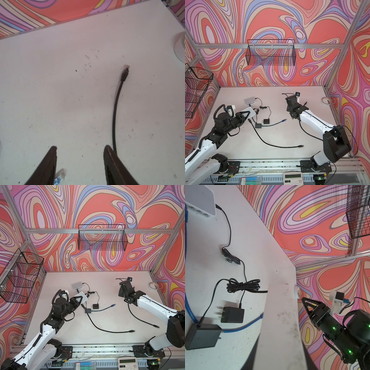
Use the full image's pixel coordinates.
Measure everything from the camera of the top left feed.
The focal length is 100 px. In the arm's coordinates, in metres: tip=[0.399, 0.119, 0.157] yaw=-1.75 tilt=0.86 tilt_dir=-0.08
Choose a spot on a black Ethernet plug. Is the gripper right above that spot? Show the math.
Black Ethernet plug: pixel (125, 72)
Where the gripper would land: (84, 143)
Gap right in the image ≈ 0.109 m
Gap up in the image ≈ 0.153 m
Image right, in the arm's axes = (cos(yaw), sin(yaw)) = (cos(-1.75), sin(-1.75)) = (-0.178, -0.984)
Image up, in the arm's axes = (-sin(yaw), cos(yaw)) = (0.984, -0.178)
Move = gap right · image right + gap up · image up = 0.109 · (-0.178, -0.984) + 0.153 · (0.984, -0.178) = (0.131, -0.134) m
New position = tip + move = (0.399, 0.119) + (0.131, -0.134) = (0.530, -0.015) m
Length of the move = √(0.131² + (-0.134)²) = 0.187 m
Lined up (within 0.02 m)? 0.187 ≥ 0.02, so no
